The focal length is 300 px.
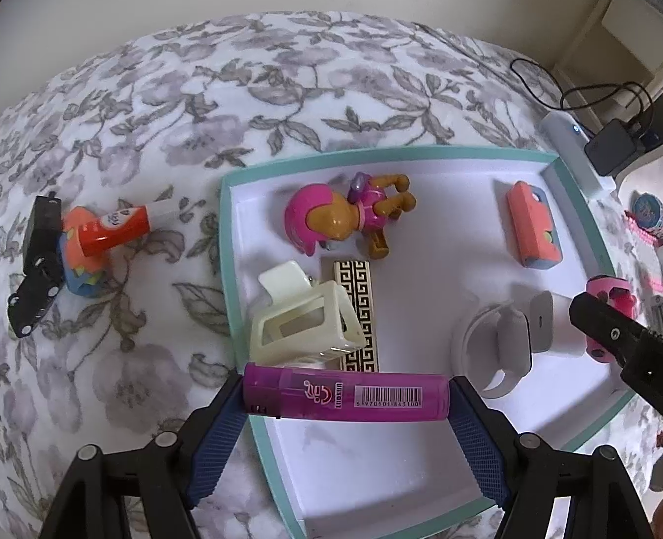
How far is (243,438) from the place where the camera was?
0.486ft

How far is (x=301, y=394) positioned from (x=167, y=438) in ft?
0.16

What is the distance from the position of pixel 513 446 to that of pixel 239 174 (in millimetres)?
188

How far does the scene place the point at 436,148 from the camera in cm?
19.5

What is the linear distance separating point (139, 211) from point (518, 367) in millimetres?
255

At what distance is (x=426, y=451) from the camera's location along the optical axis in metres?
0.15

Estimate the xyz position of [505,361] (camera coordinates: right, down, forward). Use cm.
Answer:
(10.9, 5.6, 16.0)

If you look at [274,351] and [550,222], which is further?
[550,222]

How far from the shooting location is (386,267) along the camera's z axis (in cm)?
18.7

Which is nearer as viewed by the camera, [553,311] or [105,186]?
[553,311]

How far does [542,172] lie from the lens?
234 millimetres

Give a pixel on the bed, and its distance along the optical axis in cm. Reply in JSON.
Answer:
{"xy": [143, 112], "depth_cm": 22.7}

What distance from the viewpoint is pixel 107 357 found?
0.16 m

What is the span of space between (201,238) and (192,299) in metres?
0.04

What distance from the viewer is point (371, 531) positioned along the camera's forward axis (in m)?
0.12

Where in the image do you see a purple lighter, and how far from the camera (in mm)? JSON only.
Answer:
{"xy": [347, 396], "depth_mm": 100}

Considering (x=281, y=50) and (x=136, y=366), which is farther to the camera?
(x=281, y=50)

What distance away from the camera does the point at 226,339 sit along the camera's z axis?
16.8cm

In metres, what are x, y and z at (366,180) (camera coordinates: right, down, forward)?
(0.021, -0.055, 0.180)
